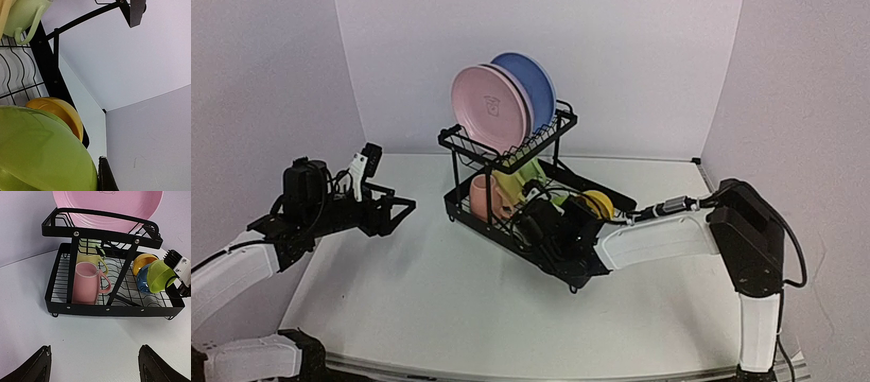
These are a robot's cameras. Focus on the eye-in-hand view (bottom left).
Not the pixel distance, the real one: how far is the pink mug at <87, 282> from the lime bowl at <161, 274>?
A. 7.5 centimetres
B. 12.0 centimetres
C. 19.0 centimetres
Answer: C
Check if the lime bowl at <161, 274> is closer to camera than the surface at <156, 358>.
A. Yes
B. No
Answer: B
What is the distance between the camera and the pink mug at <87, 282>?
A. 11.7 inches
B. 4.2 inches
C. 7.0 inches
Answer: A
